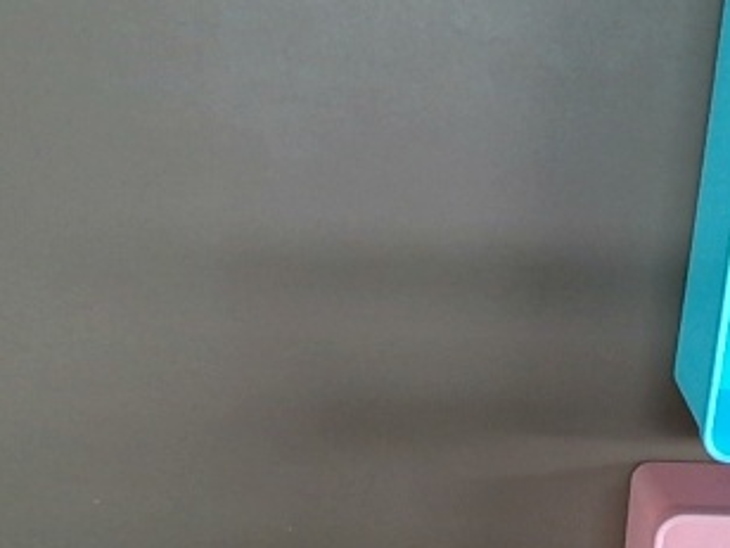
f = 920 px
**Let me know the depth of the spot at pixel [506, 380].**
~570 millimetres

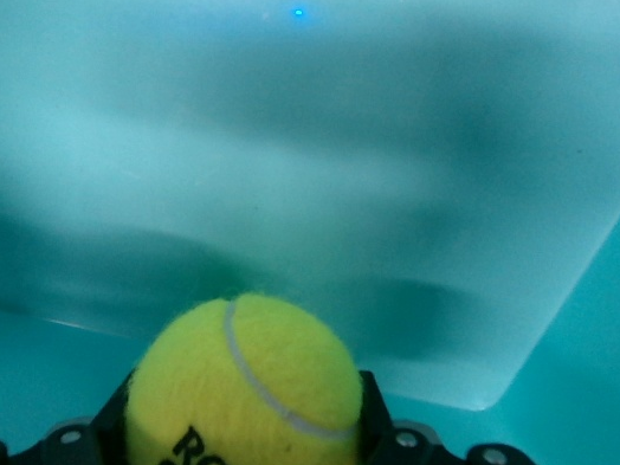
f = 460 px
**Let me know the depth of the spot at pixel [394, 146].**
~150 millimetres

